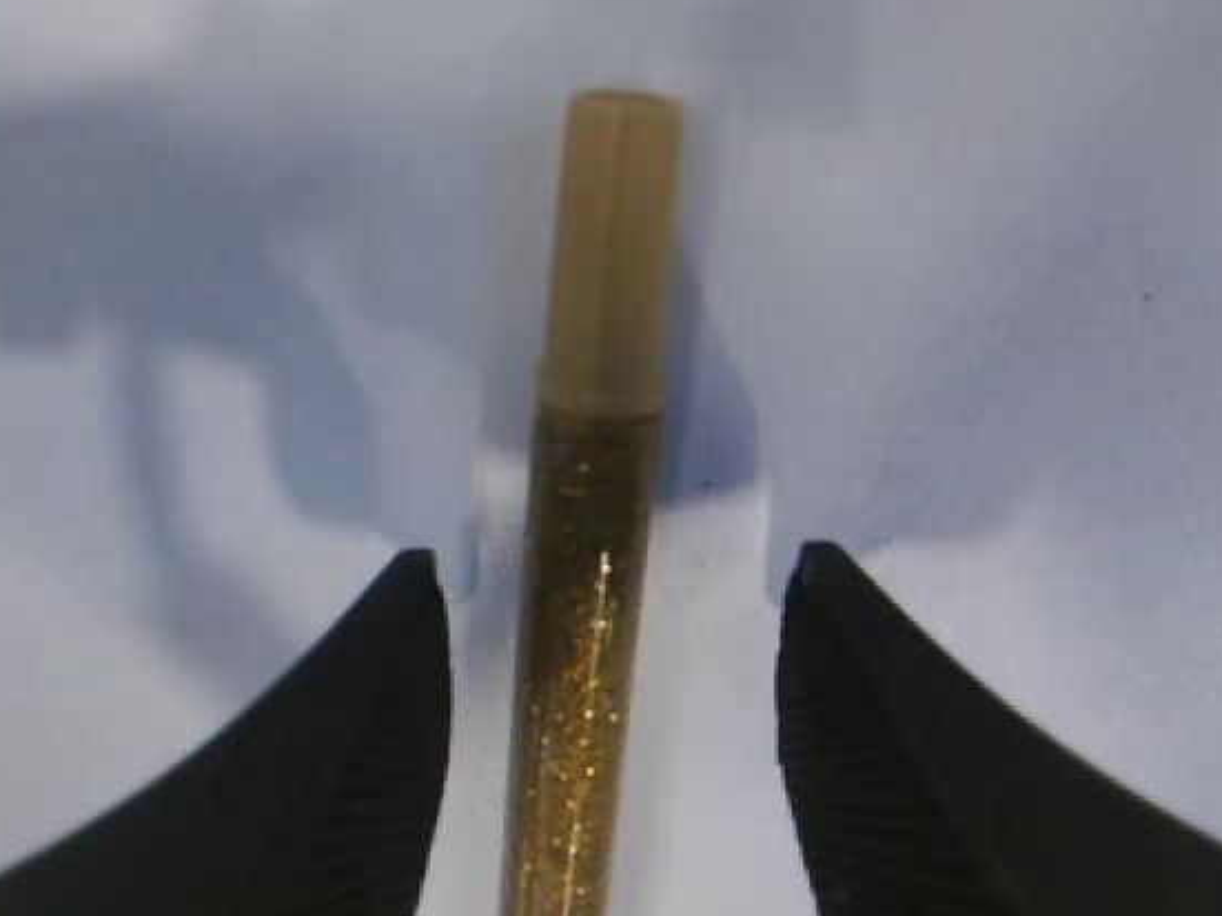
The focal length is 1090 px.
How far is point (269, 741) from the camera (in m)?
0.080
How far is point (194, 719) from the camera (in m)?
0.146
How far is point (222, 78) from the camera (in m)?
0.118
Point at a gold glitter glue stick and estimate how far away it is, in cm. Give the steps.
Location: (579, 682)
Opposite edges: (528, 502), (648, 514)
Size in pixels = sqrt((648 - 528)^2 + (514 - 502)^2) = 121 px
Actual size: about 1.3 cm
Depth = focal length * actual size / size in pixels = 1090 * 1.3 / 121 = 11.7 cm
